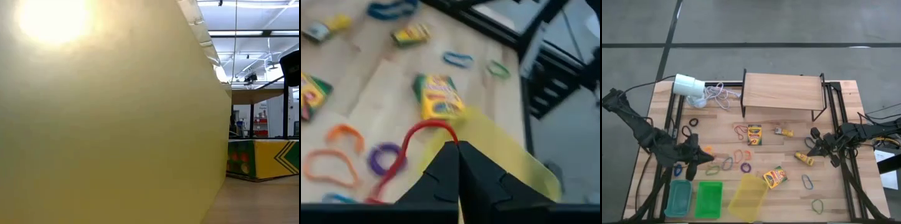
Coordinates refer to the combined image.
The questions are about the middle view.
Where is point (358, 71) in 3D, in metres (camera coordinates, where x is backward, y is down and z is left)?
(-0.419, -0.070, 0.159)

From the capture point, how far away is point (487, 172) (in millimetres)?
76

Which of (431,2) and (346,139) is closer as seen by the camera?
(346,139)

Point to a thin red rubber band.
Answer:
[428,122]

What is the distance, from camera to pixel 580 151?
2213mm

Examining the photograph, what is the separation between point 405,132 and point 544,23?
0.50 meters

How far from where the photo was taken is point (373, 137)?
358 mm

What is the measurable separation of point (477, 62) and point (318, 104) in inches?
15.10

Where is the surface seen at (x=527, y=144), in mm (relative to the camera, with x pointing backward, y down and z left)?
(-503, 63, -151)

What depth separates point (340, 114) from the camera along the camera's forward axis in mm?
355

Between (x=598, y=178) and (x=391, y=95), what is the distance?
7.186 feet

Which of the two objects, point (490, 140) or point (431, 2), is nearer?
point (490, 140)

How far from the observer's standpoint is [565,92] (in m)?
0.81

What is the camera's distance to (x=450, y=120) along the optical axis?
1.362 feet

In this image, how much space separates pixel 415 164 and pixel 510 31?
55.0cm

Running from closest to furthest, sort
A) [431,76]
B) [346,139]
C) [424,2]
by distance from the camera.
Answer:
[346,139] → [431,76] → [424,2]

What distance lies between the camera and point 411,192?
63mm

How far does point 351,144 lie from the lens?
336mm
